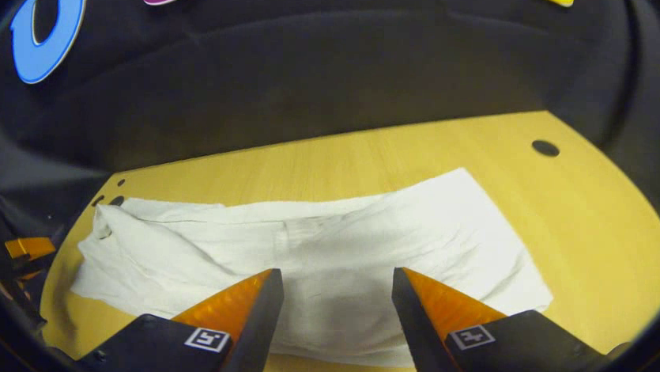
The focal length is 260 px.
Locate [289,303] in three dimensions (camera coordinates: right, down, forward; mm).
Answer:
(-33, 111, 188)

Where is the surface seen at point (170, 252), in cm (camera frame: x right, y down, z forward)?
(-19.3, 9.5, 25.4)

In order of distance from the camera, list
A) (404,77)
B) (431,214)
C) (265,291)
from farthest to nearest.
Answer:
1. (404,77)
2. (431,214)
3. (265,291)

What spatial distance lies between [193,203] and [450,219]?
36.0 cm

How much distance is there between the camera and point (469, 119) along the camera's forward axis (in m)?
0.433

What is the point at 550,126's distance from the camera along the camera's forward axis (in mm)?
375

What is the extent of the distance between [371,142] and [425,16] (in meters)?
0.253

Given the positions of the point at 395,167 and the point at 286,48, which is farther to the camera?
the point at 395,167

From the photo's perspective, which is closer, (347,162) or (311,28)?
(311,28)

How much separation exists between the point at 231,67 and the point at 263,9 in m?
0.105

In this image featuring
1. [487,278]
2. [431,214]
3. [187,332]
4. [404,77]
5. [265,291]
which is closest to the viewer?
[187,332]

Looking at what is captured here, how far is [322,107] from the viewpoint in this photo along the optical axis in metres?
0.384

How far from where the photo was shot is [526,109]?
413 mm

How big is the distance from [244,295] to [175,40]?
0.348 meters

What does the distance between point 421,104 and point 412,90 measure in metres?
0.040

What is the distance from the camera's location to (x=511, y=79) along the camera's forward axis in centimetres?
34.4

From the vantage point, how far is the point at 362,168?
38.1 centimetres

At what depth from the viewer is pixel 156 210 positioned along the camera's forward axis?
36.5cm

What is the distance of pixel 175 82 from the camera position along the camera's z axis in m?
0.298

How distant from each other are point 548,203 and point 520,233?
3.25 inches

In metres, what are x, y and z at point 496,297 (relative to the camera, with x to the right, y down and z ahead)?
(0.137, 0.109, 0.159)

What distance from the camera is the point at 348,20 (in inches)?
10.10

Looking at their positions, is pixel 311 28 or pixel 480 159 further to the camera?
pixel 480 159
